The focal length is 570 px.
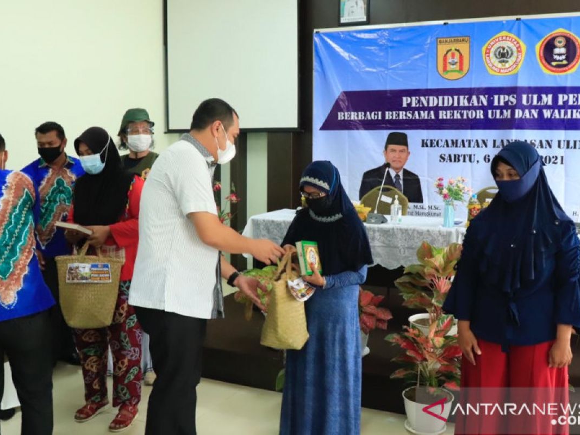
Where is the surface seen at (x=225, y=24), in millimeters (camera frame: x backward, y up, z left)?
(-5816, 1984, 658)

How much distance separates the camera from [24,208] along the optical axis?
2.16 m

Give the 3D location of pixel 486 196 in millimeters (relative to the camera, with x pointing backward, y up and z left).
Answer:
(-4379, 163, -1528)

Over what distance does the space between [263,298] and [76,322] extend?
86 centimetres

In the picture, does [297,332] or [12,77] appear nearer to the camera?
[297,332]

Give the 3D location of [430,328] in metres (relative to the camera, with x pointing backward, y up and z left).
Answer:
(-2.74, -0.54, -0.68)

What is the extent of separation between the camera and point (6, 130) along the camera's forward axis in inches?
162

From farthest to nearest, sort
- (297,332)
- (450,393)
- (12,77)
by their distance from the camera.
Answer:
(12,77) → (450,393) → (297,332)

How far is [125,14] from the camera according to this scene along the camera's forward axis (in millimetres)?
5397

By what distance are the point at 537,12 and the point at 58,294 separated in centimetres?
452

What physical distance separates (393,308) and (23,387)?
9.38 feet

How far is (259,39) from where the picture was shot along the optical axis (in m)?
5.68

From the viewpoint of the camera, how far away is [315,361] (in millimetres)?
2321

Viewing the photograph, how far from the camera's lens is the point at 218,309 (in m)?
2.08

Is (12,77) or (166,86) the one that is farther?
(166,86)

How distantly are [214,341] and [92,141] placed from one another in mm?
1505

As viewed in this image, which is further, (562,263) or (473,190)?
(473,190)

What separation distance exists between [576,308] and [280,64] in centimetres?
437

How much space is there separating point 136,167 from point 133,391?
4.39ft

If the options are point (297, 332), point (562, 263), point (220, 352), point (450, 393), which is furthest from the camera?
point (220, 352)

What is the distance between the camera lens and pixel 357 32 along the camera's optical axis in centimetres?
551

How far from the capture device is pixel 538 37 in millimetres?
4935

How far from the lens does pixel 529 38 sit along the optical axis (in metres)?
4.96
